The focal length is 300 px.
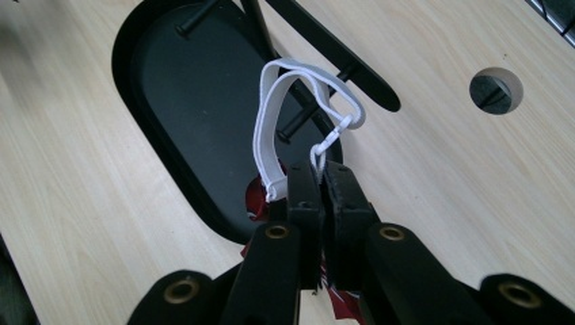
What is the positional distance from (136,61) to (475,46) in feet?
1.205

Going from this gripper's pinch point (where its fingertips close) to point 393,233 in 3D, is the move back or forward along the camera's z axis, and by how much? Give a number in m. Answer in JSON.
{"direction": "back", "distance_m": 0.042}

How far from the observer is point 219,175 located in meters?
0.308

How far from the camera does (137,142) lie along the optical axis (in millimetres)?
324

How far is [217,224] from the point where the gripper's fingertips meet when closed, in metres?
0.211

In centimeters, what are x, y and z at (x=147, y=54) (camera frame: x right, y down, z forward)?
(-16.1, -12.4, 33.7)

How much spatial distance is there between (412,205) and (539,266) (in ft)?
0.390

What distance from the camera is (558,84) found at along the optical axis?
11.18 inches

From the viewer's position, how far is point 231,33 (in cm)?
32.8

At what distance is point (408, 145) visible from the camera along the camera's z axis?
0.292 meters

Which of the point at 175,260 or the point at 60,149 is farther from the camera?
the point at 60,149

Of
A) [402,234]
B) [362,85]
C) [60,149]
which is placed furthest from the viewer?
[60,149]

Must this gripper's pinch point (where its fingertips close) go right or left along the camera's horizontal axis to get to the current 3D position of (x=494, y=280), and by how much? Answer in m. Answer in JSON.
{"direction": "right", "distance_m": 0.031}

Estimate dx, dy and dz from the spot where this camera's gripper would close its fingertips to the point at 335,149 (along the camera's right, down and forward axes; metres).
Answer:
(0.040, -0.019, 0.182)

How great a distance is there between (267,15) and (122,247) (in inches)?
11.69

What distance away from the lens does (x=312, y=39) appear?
0.418 ft

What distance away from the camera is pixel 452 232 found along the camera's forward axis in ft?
0.901

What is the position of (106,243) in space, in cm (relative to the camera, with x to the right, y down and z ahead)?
(-19.1, 8.6, 31.1)

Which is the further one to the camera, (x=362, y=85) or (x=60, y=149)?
(x=60, y=149)

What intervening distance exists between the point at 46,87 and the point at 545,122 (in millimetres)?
540

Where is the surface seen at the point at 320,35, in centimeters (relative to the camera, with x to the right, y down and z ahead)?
(1.4, -5.1, 11.9)

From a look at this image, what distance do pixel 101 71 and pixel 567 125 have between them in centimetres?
49.3

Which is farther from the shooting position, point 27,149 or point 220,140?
point 27,149

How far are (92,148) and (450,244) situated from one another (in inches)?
15.20

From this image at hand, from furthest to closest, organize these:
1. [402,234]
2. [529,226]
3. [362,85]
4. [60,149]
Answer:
[60,149], [529,226], [362,85], [402,234]

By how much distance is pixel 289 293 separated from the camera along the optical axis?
52 millimetres

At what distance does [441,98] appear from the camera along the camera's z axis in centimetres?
29.5
